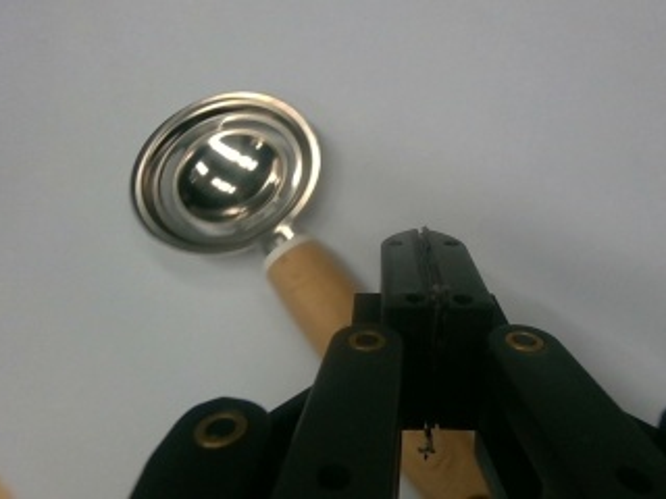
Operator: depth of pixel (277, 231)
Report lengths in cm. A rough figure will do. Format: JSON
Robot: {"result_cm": 17}
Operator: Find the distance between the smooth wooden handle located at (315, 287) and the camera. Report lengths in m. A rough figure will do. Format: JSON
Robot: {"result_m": 0.14}
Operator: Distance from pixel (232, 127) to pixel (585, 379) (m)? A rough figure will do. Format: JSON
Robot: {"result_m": 0.16}
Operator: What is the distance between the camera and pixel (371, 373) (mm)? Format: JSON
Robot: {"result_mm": 65}
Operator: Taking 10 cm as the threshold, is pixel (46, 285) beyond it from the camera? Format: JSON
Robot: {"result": true}
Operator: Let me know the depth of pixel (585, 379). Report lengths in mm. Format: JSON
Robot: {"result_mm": 60}
